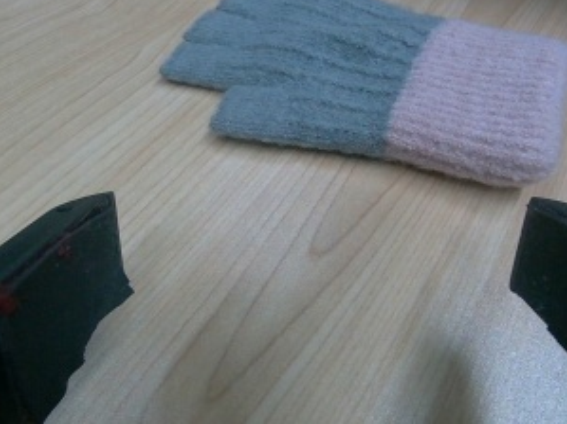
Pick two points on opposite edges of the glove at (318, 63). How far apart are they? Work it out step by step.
Physical size ≈ 15.3 cm
Endpoints: (184, 39), (561, 108)
Size in pixels = √((561 - 184)² + (108 - 39)²) = 383 px
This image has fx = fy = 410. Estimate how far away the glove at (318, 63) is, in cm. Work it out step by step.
Depth = focal length · physical size / size in pixels = 410 · 15.3 / 383 = 16.4 cm
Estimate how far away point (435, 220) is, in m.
0.133
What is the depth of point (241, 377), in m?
0.107
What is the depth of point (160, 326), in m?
0.116
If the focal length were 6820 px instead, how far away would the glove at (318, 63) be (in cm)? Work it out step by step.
Depth = focal length · physical size / size in pixels = 6820 · 15.3 / 383 = 272.4 cm
